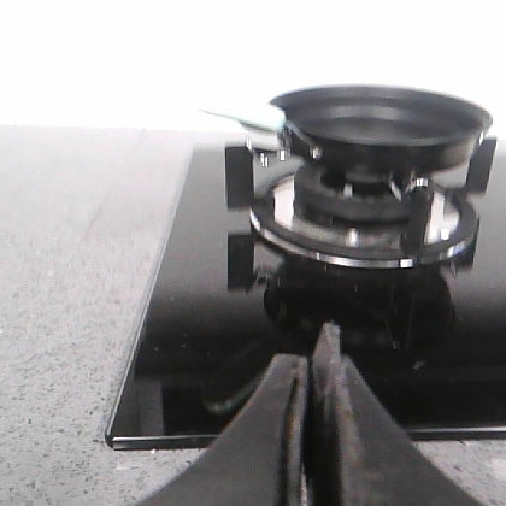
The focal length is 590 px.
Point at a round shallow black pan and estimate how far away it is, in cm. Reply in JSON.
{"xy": [356, 129], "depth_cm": 47.0}
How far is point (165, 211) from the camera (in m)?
0.48
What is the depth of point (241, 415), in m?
0.10
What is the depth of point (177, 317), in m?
0.34
